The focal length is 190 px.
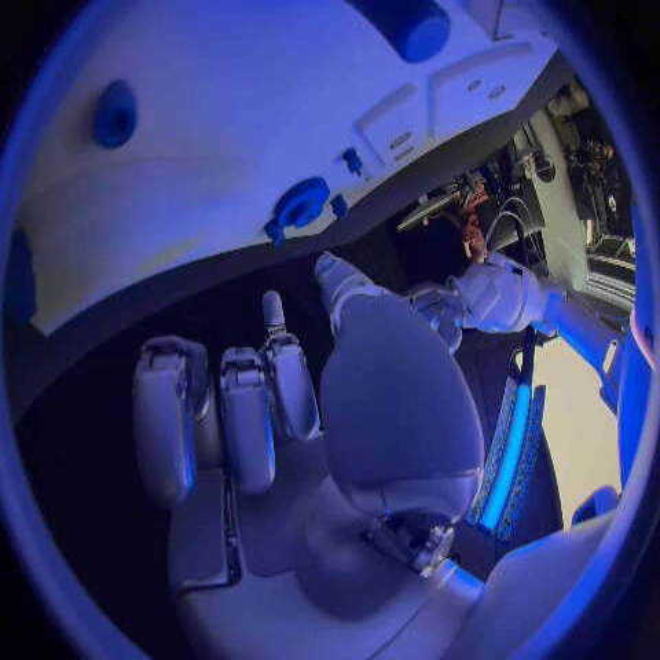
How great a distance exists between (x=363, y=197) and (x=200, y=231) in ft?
0.87

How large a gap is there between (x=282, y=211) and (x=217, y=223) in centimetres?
6.3

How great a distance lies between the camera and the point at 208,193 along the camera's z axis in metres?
0.09

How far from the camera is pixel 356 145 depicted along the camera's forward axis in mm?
134

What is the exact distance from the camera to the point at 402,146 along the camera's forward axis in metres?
0.15

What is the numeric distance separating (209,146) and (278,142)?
0.04m

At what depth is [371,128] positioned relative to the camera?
0.355 ft

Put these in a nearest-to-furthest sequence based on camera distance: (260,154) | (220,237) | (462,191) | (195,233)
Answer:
1. (260,154)
2. (195,233)
3. (220,237)
4. (462,191)

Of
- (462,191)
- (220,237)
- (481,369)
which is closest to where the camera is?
(220,237)

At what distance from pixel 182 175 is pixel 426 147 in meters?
0.27

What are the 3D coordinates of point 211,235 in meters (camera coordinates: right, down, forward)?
(-0.100, -0.066, 0.138)

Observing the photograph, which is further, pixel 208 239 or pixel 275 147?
pixel 208 239

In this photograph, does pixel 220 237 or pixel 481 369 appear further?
pixel 481 369

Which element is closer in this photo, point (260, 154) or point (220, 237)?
point (260, 154)

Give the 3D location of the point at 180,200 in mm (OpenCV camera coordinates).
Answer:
(-84, -60, 79)

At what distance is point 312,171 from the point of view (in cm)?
14.4

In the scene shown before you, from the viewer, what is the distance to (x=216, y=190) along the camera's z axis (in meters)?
0.09

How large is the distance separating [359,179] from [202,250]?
19.8 cm

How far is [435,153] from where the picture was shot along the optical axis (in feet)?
0.69

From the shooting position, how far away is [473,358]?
1.84 m

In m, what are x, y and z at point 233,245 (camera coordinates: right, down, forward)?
(-0.102, -0.075, 0.183)

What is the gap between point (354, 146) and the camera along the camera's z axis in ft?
0.44
